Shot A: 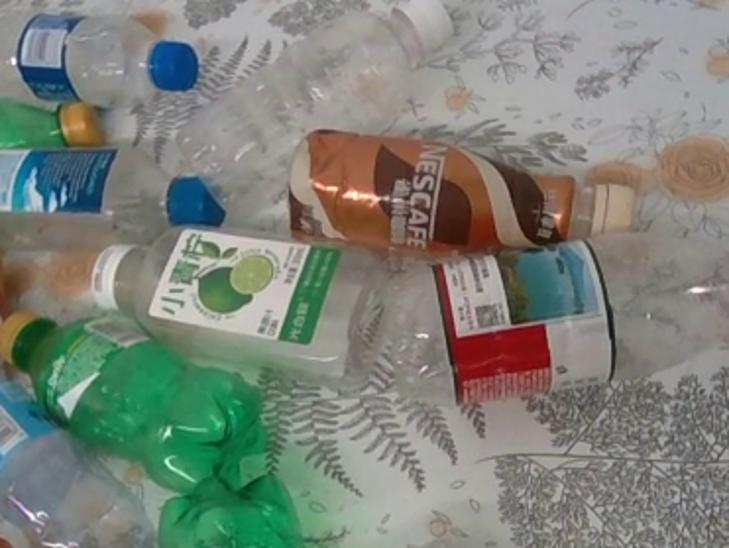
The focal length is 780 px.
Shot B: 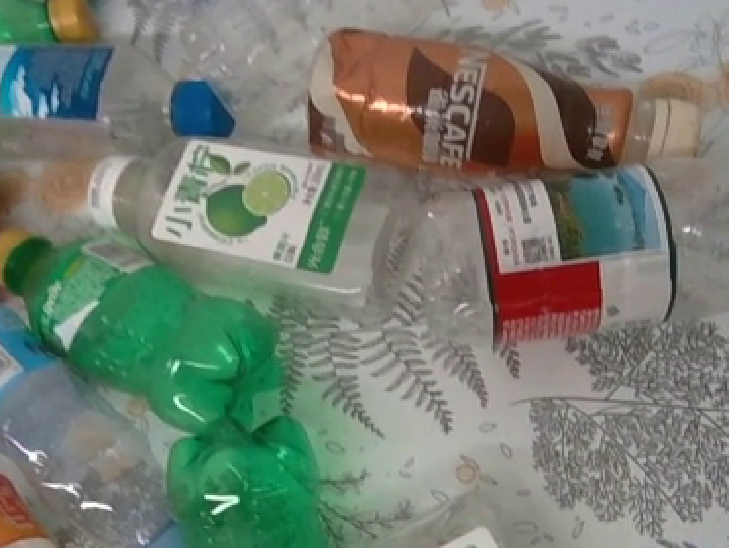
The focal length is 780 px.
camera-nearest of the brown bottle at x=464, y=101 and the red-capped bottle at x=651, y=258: the red-capped bottle
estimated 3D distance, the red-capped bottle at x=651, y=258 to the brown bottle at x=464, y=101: 101 millimeters
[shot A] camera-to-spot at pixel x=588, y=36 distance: 451 millimeters
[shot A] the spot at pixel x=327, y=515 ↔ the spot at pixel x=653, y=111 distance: 267 millimeters
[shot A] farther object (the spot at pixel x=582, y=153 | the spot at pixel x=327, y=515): the spot at pixel x=582, y=153
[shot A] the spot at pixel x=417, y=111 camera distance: 459 millimeters
